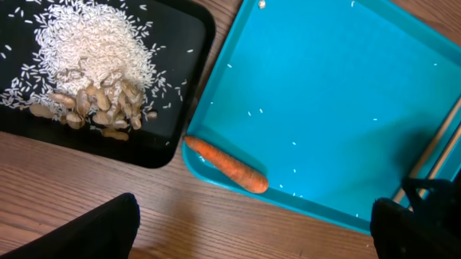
### I need to line up with the teal plastic tray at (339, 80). How far sideways? Round it.
Right: 11 cm

### Approach-axis distance from fingertips to the teal plastic tray, please. Round it.
About 26 cm

